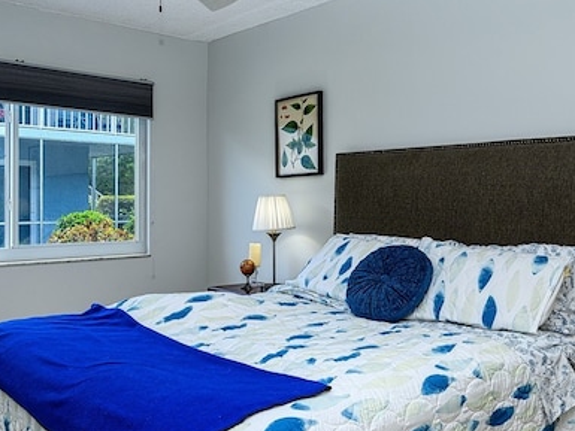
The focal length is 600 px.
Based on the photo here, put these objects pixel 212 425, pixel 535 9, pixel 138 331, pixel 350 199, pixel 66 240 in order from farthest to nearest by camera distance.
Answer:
pixel 66 240
pixel 350 199
pixel 535 9
pixel 138 331
pixel 212 425

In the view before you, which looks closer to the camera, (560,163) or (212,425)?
(212,425)

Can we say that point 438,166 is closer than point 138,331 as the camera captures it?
No

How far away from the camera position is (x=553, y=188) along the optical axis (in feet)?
9.23

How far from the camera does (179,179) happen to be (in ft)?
16.2

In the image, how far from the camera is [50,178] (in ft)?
14.3

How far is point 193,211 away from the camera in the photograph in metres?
5.04

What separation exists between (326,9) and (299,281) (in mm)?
1852

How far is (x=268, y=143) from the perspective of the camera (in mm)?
4503

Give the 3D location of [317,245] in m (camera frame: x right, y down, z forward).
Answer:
(0.20, 0.20, 4.11)

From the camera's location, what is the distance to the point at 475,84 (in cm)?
321

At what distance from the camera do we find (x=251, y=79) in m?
4.63

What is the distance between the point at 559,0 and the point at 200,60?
2.99 meters

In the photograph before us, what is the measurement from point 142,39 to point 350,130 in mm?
1926

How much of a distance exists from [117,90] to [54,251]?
1.29 metres

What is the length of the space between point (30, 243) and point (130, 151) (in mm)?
1044

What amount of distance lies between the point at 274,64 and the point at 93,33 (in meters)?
1.36

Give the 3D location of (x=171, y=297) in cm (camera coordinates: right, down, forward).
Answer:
(-56, 39, 289)

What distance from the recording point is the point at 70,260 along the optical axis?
439cm

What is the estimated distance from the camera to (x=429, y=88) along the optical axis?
3.43 m

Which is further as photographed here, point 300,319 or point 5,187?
point 5,187

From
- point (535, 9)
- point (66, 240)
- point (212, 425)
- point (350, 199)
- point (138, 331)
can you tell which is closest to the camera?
point (212, 425)

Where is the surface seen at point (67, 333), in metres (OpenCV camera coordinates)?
(-0.87, 0.47, 2.39)
